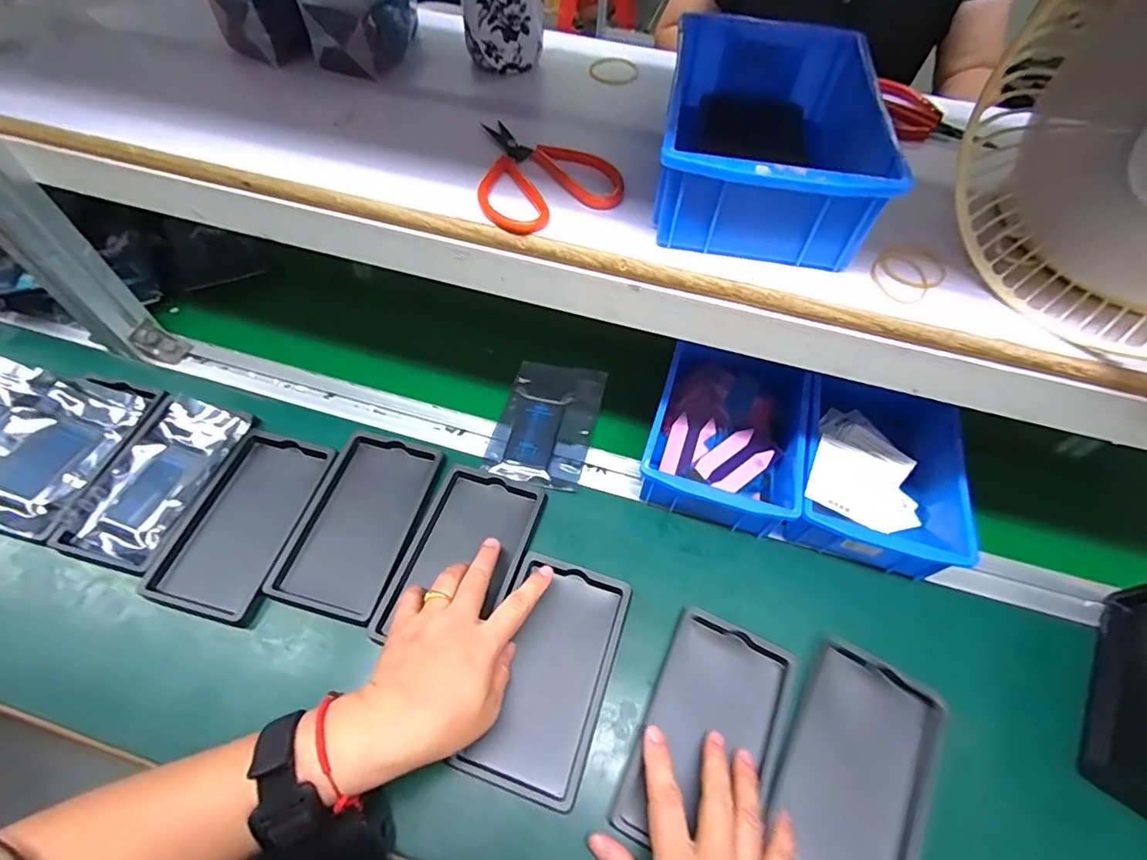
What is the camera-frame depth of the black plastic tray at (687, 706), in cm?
38.2
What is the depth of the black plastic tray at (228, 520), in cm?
45.5
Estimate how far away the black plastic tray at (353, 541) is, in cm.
45.8
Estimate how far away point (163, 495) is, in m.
0.462
